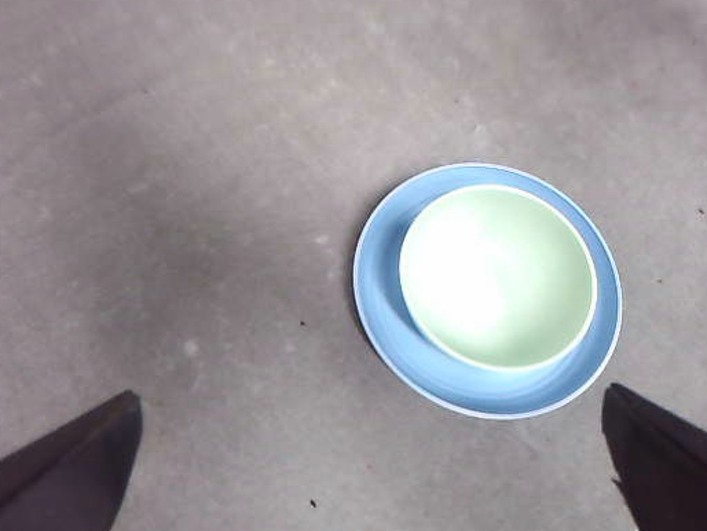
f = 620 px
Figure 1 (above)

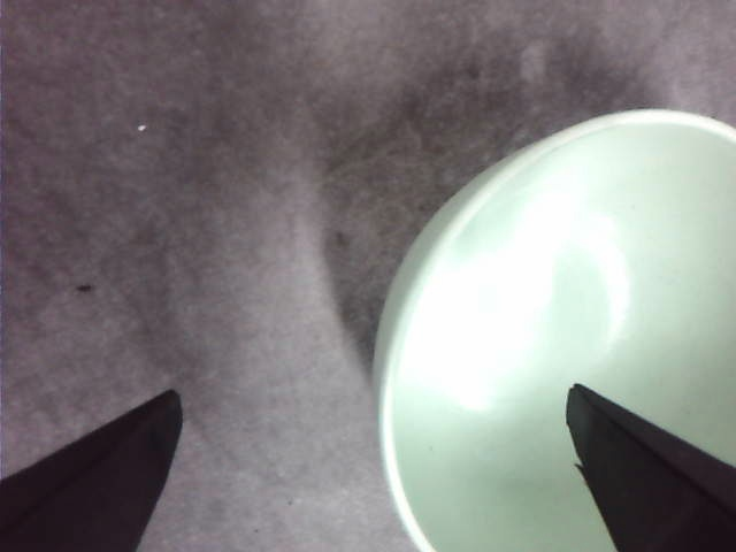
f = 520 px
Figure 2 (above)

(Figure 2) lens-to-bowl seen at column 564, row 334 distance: 18.4 cm
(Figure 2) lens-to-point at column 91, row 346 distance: 15.0 cm
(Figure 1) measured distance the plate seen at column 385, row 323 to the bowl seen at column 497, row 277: 9.8 cm
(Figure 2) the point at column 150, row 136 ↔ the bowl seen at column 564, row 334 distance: 14.6 cm
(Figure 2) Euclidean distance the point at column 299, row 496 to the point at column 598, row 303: 12.3 cm
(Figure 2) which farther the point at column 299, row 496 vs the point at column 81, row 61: the point at column 299, row 496
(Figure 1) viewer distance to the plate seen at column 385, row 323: 45.6 cm
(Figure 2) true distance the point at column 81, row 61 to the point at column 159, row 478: 10.6 cm
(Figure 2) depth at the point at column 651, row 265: 17.6 cm
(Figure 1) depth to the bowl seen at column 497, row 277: 48.2 cm
